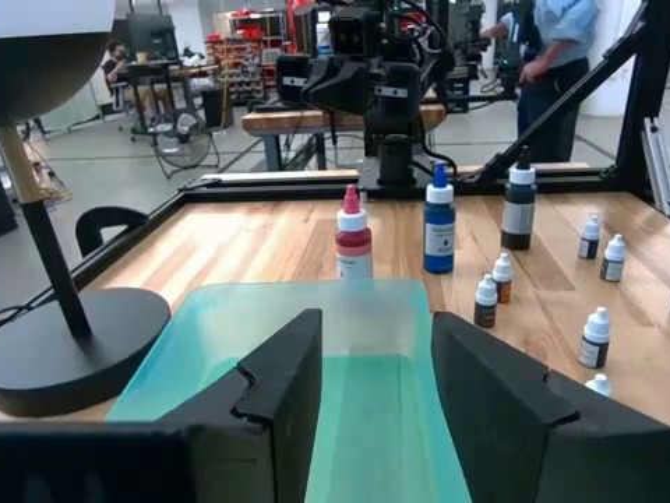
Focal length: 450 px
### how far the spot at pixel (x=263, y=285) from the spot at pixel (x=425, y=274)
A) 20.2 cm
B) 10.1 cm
A)

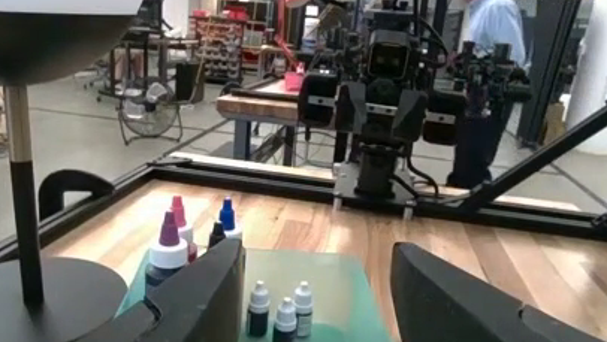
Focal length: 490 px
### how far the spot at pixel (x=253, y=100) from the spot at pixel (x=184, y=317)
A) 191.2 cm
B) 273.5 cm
A)

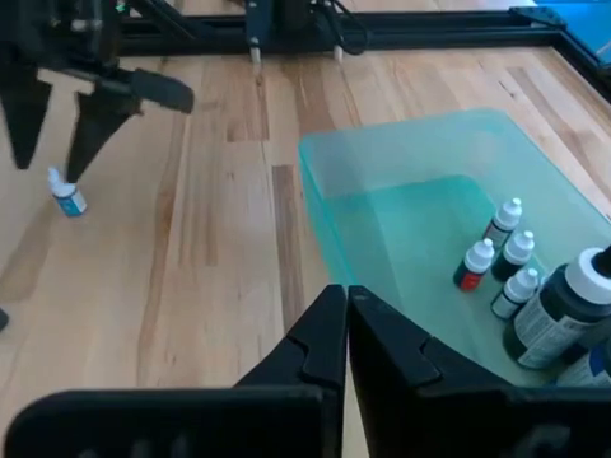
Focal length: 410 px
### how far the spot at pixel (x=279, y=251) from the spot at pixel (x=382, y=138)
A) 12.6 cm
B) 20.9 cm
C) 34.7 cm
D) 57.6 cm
A)

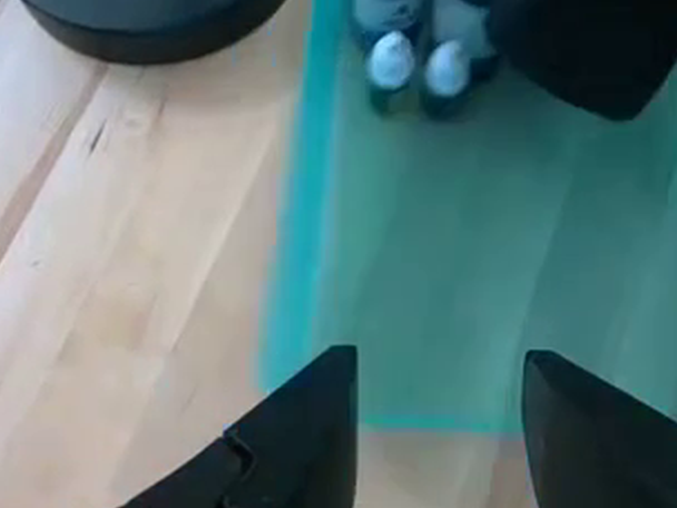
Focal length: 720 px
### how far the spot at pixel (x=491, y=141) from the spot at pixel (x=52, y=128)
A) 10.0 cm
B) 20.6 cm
B)

